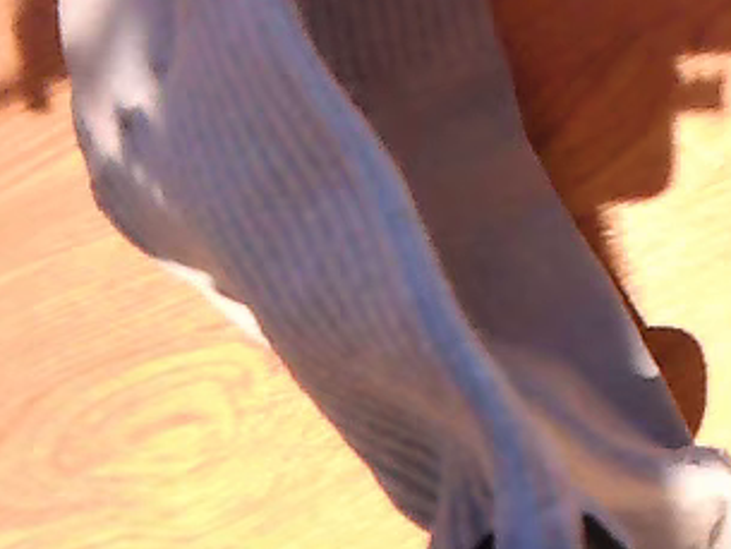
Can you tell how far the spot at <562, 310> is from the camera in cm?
23.8cm
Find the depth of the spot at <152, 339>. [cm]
27.4cm
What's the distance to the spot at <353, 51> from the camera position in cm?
23.7cm
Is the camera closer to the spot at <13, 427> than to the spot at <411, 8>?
no
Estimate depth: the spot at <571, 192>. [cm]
24.9cm
